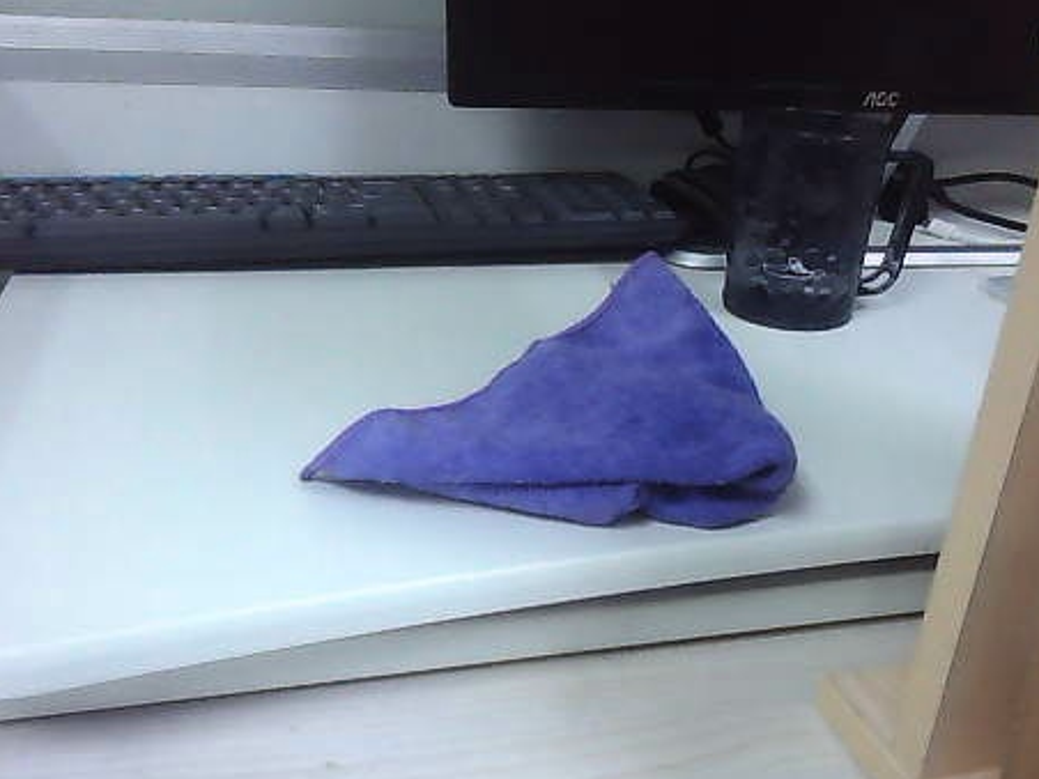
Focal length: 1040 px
1. If I pad the canvas so the keyboard seen at x=263, y=214 ends up centred, which side needs the extra padding, left or right?
left
2. Suppose a robot drags the dark cup a little to the left. Relative to the image, is that toward the centre or away from the centre?
toward the centre
